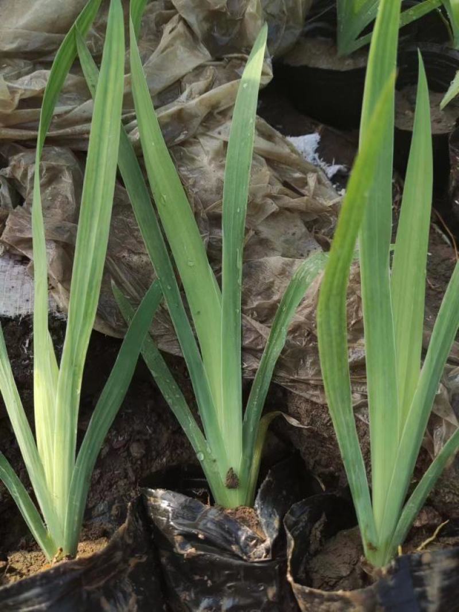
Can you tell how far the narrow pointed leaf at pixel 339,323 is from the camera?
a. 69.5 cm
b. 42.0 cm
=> a. 69.5 cm
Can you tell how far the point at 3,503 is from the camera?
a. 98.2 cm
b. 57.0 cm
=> a. 98.2 cm
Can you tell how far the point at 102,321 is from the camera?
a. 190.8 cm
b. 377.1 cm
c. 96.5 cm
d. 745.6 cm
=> c. 96.5 cm
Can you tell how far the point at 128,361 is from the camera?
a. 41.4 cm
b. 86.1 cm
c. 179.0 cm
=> b. 86.1 cm
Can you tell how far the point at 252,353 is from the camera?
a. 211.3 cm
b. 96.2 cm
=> b. 96.2 cm
